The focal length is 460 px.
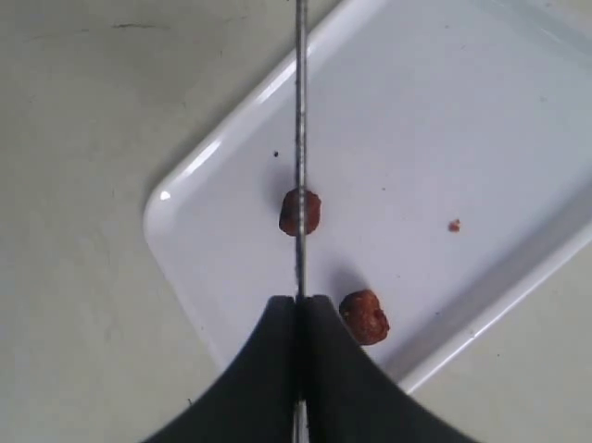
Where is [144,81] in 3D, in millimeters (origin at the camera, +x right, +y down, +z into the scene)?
(-117, -108, 351)

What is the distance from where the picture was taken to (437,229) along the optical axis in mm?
233

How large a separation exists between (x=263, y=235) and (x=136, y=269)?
9.8 centimetres

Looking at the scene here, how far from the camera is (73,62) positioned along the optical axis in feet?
1.289

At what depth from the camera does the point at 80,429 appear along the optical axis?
0.297m

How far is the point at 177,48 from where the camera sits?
1.133 ft

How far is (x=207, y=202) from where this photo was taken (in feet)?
0.970

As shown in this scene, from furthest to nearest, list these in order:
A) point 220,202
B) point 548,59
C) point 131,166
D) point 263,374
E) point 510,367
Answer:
point 131,166 > point 220,202 > point 548,59 > point 510,367 > point 263,374

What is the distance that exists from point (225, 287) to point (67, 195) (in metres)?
0.168

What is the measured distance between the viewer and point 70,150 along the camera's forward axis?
36.6 centimetres

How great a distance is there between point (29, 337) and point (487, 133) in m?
0.333

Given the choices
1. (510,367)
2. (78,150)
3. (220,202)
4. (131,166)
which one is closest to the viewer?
(510,367)

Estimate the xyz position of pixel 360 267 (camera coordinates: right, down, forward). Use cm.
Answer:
(3.4, 2.5, 24.4)

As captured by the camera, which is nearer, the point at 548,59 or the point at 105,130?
the point at 548,59

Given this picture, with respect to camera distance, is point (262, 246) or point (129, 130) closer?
point (262, 246)

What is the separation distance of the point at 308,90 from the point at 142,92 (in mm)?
144

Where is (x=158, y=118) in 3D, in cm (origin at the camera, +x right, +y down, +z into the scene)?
(-10.1, -7.6, 33.5)

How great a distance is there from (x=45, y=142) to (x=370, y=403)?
1.284 ft

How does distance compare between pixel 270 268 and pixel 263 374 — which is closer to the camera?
pixel 263 374

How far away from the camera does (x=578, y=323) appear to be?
201 millimetres

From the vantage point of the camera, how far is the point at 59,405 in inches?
12.14

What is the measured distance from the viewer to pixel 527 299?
0.211 meters

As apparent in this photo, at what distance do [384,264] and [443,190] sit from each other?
49mm
